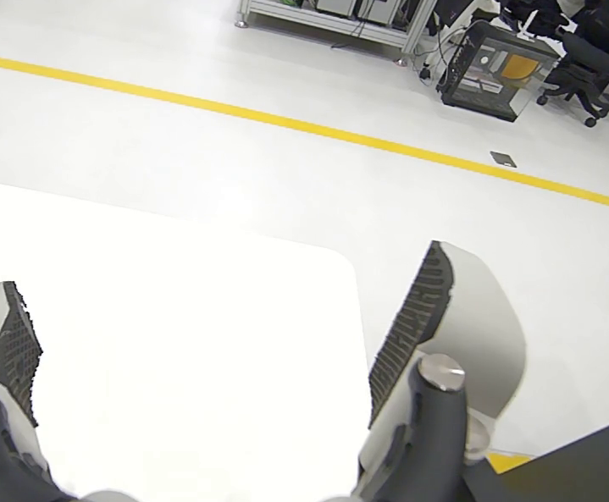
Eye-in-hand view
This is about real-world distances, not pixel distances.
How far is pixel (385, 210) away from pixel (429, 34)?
190.1 cm
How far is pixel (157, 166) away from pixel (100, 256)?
122.9 cm
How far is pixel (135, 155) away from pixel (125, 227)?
125.4 cm
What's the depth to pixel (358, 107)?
225.2 cm
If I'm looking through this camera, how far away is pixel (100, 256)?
37.3 cm
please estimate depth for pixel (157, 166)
150.0 cm
